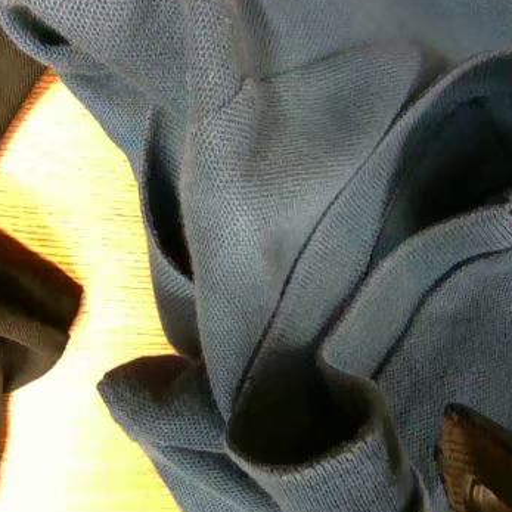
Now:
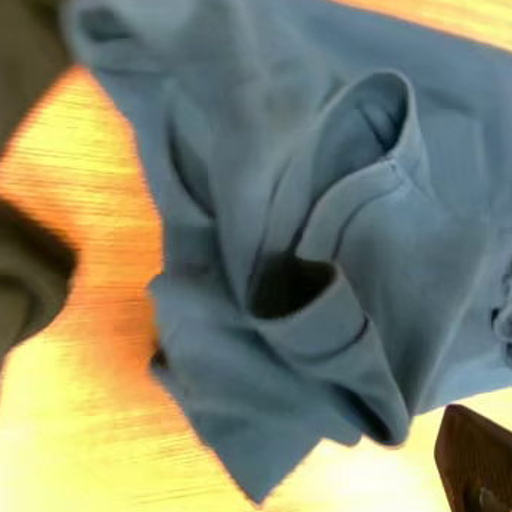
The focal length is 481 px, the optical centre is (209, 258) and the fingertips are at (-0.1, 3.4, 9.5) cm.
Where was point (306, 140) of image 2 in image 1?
[368, 170]
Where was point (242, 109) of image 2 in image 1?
[220, 147]
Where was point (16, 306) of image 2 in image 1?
out of view
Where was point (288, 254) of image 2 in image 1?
[308, 353]
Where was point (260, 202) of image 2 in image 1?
[267, 271]
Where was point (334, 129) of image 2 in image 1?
[426, 145]
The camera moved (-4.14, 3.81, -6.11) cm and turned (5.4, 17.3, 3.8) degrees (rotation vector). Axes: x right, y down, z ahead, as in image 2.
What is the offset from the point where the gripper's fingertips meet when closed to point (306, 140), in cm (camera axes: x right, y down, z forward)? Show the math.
In image 1: (368, 170)
Lens distortion: small
Without the rotation = (368, 170) rotated by (-5.4, -17.3, -3.8) degrees = (212, 215)
Parallax in x = 212 − 306 = -94 px
Pixels from centre = 212 − 209 = 3 px
Depth = (focal length × move right − pixels from centre × move ahead) ÷ parallax = (481 × (-4.14) − 3 × (-6.11)) ÷ (-94) = (-1991.34 − (-18.33)) ÷ (-94) = -1973.01 ÷ (-94) = 21.0 cm
Right of the camera = (x − centre x) × depth ÷ focal length = (306 − 209) × 21.0 ÷ 481 = 4.2 cm
Down from the camera = (y − centre y) × depth ÷ focal length = (140 − 258) × 21.0 ÷ 481 = -5.2 cm
From the fingertips = (right, down, depth) − fingertips = (4.2, -5.2, 21.0) − (-0.1, 3.4, 9.5) = (4.3, -8.6, 11.5) cm
If I closed now, would that point be between the fingertips? no
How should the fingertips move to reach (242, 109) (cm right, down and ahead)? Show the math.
In image 1: (220, 147)
Lens distortion: small
Without the rotation = (220, 147) rotated by (-5.4, -17.3, -3.8) degrees = (66, 195)
Parallax in x = 66 − 242 = -176 px
Pixels from centre = 66 − 209 = -143 px
Depth = (focal length × move right − pixels from centre × move ahead) ÷ parallax = (481 × (-4.14) − (-143) × (-6.11)) ÷ (-176) = (-1991.34 − 873.73) ÷ (-176) = -2865.07 ÷ (-176) = 16.3 cm
Right of the camera = (x − centre x) × depth ÷ focal length = (242 − 209) × 16.3 ÷ 481 = 1.1 cm
Down from the camera = (y − centre y) × depth ÷ focal length = (109 − 258) × 16.3 ÷ 481 = -5.0 cm
From the fingertips = (right, down, depth) − fingertips = (1.1, -5.0, 16.3) − (-0.1, 3.4, 9.5) = (1.2, -8.4, 6.8) cm
If I closed now, would that point be between the fingertips? no
